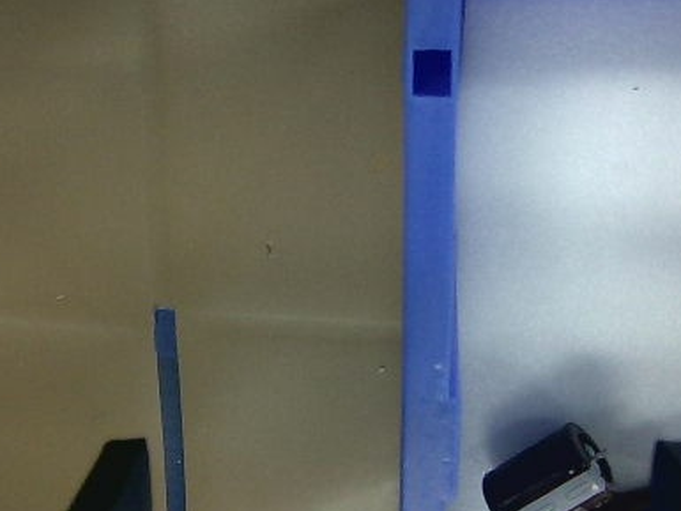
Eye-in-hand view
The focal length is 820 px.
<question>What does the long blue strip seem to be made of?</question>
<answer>It seems to be made of adhesive tape.</answer>
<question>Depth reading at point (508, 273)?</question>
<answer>From where the picture was taken, point (508, 273) is about 309 mm away.</answer>
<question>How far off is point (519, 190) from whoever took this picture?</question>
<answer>Point (519, 190) appears at a camera distance of 297 mm.</answer>
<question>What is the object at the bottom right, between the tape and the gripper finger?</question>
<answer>A dark cylinder, like a battery</answer>
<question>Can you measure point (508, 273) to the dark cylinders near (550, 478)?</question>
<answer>Measured in 3D, the distance from point (508, 273) to the dark cylinders near (550, 478) is 76 mm.</answer>
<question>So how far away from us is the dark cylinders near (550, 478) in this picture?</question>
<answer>Seen from the camera, the dark cylinders near (550, 478) lies at a depth of 308 mm.</answer>
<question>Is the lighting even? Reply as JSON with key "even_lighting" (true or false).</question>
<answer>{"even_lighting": false}</answer>
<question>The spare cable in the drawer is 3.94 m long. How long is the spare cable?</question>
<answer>3.94 m</answer>
